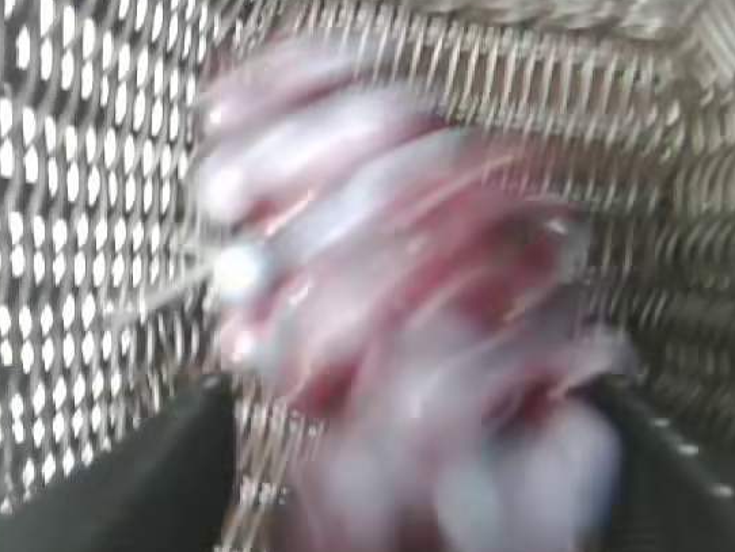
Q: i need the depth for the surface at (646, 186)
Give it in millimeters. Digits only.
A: 196
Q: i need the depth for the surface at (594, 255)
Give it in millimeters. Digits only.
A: 199
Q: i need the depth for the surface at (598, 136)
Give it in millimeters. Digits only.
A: 200
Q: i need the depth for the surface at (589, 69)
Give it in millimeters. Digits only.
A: 201
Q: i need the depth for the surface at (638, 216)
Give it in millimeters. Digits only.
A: 196
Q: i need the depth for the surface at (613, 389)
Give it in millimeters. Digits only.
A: 109
